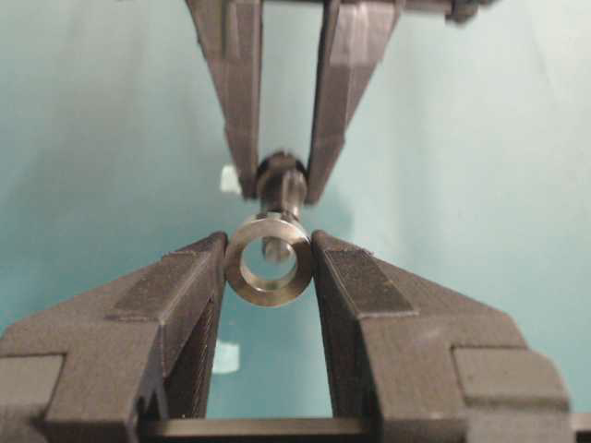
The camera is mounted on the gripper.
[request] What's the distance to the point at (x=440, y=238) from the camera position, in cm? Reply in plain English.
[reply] It's roughly 28cm from the lens.
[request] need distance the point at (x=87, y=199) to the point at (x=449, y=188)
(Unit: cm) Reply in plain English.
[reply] It's about 17cm.
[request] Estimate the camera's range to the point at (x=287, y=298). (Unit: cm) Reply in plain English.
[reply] Around 16cm.
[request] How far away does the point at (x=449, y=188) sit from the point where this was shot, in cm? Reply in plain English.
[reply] Approximately 29cm.
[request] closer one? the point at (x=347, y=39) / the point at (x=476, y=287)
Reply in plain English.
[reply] The point at (x=347, y=39) sits closer.
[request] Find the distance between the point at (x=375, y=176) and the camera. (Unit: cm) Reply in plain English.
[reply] Its depth is about 29cm.
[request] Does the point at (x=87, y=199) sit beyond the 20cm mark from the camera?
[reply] Yes.
